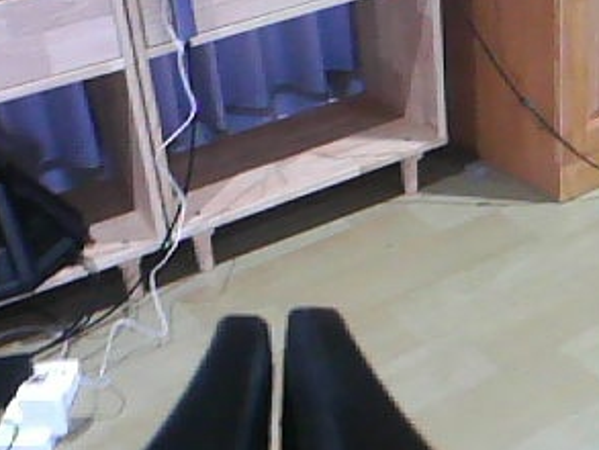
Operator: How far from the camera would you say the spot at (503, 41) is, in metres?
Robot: About 1.93 m from the camera.
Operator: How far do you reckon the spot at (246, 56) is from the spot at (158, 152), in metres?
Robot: Somewhere around 0.51 m.
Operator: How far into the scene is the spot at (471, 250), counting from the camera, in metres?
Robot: Looks like 1.86 m.
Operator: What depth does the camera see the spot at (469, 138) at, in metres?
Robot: Approximately 2.15 m.
